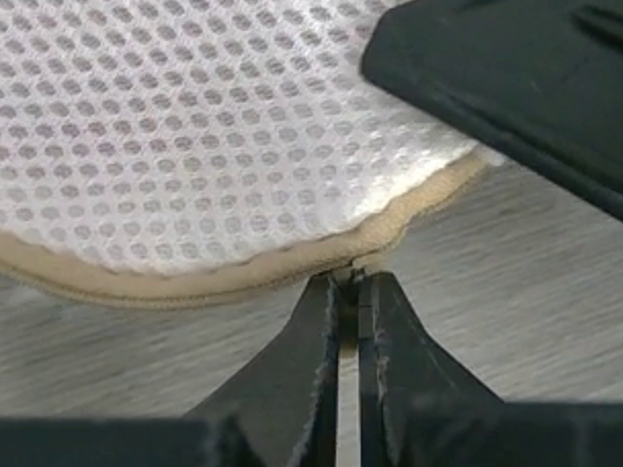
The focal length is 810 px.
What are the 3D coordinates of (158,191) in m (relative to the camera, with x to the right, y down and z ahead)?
(-0.026, -0.007, 0.139)

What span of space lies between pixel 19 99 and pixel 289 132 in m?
0.046

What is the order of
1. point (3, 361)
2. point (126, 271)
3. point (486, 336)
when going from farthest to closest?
point (486, 336) > point (3, 361) > point (126, 271)

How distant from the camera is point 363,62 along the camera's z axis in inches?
5.15

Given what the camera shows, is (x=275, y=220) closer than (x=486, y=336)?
Yes

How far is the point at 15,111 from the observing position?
13.8cm

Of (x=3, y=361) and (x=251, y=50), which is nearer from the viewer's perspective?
(x=251, y=50)

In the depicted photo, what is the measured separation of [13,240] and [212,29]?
4.9cm

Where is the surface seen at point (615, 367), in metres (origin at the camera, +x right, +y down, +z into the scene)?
(0.101, 0.045, 0.263)

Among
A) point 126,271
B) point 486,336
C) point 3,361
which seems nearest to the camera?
point 126,271

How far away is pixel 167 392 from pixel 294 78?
126 millimetres

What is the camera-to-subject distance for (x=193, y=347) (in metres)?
0.237

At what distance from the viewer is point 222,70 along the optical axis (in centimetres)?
13.9

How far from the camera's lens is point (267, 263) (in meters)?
0.140

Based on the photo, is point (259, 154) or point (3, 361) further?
point (3, 361)

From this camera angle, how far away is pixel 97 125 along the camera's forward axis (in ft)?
0.454

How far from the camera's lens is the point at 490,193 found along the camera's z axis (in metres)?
0.252

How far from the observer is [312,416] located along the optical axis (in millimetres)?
83

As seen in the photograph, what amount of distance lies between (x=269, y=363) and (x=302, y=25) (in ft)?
0.214

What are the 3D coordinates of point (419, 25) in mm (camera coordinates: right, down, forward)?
(17, -33, 125)

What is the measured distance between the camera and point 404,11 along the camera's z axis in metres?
0.126

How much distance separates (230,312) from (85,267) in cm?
10.3
